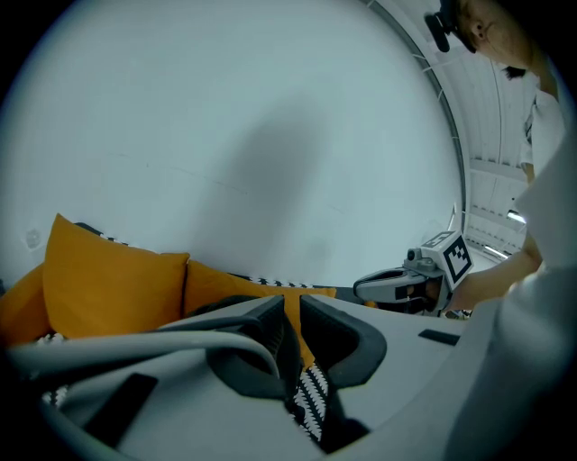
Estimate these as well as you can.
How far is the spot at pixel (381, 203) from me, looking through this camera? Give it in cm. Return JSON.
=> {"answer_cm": 63.0}
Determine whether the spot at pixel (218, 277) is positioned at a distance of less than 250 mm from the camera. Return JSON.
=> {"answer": false}
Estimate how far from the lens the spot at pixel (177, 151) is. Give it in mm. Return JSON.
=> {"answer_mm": 290}
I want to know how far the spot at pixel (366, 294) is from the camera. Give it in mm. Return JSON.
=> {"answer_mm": 179}
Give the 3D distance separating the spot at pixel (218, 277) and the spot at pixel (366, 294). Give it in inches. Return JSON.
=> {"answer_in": 13.5}
